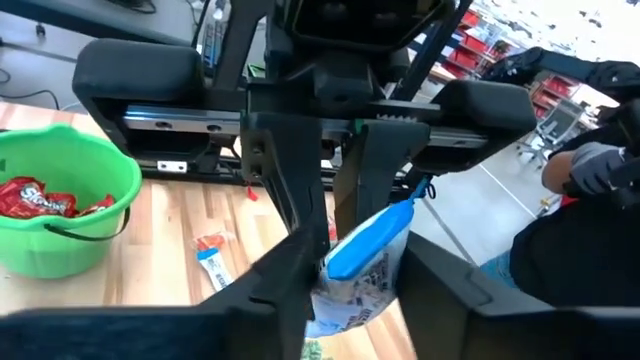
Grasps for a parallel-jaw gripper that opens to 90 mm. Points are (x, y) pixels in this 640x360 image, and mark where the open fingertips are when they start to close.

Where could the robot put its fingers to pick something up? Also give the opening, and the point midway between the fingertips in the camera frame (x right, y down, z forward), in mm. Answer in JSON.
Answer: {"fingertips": [[197, 273], [227, 262]], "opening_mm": 51, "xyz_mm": [-169, 131, 498]}

